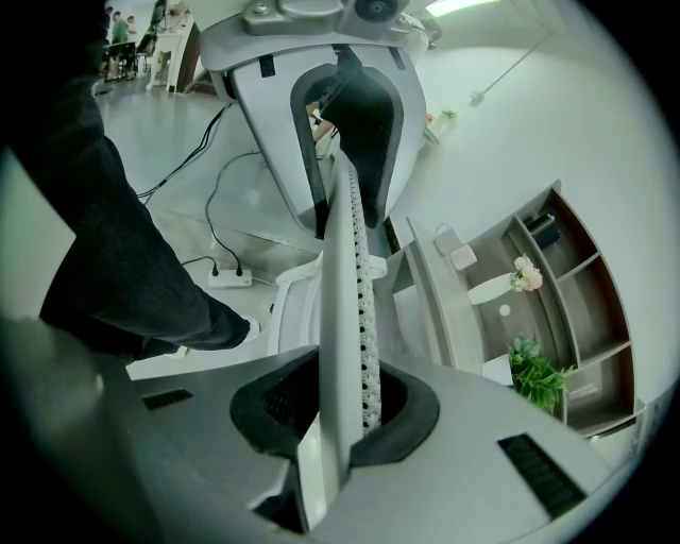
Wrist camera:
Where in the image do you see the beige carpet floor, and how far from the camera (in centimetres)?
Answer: I don't see a beige carpet floor.
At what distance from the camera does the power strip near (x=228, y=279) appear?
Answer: around 72.1 centimeters
